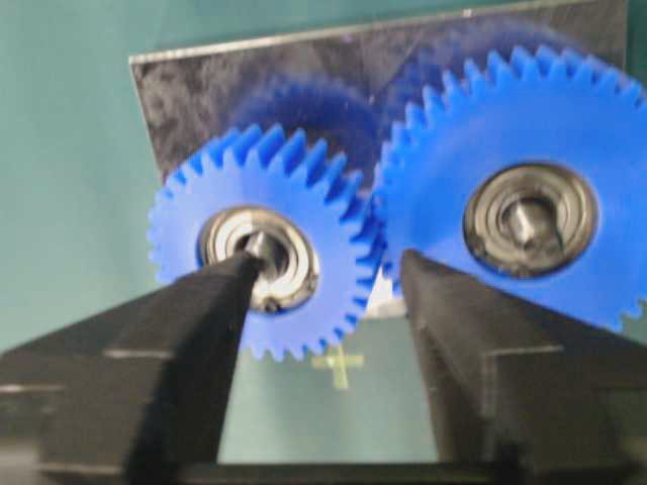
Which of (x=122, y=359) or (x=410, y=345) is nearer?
(x=122, y=359)

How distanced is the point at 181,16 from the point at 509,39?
0.337 feet

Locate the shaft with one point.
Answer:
(265,247)

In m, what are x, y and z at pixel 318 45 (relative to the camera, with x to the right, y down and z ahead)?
(0.000, -0.061, 0.195)

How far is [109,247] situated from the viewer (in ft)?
0.835

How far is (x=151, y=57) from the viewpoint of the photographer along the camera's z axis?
20.1cm

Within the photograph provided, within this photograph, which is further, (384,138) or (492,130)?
(384,138)

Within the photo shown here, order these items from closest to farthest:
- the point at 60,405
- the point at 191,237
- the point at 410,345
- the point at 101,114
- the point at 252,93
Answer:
the point at 60,405, the point at 191,237, the point at 252,93, the point at 101,114, the point at 410,345

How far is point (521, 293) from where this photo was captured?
178 millimetres

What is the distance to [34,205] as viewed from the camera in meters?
0.250

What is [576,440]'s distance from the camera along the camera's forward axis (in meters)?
0.077

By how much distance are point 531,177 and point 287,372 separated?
0.145m

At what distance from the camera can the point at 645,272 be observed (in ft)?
0.559

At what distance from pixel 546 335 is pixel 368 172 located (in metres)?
0.120

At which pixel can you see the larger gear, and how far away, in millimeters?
(526, 122), 157 millimeters

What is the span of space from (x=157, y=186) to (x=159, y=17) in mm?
59

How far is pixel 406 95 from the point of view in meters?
0.198

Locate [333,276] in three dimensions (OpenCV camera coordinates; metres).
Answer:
(0.004, 0.006, 0.172)

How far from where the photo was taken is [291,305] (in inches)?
7.08
